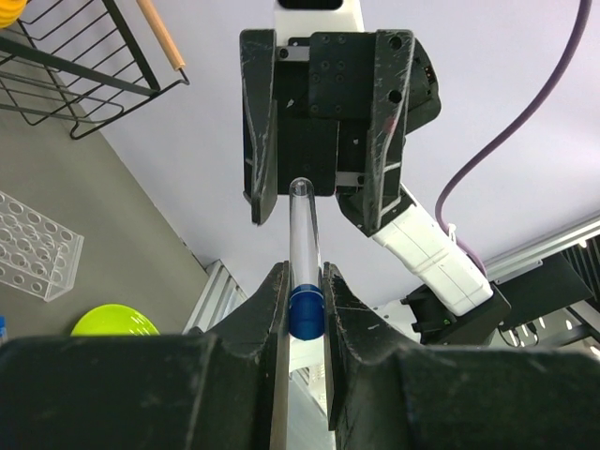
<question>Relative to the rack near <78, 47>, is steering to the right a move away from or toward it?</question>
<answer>away from</answer>
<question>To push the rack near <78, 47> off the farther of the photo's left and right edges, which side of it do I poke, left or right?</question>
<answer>left</answer>
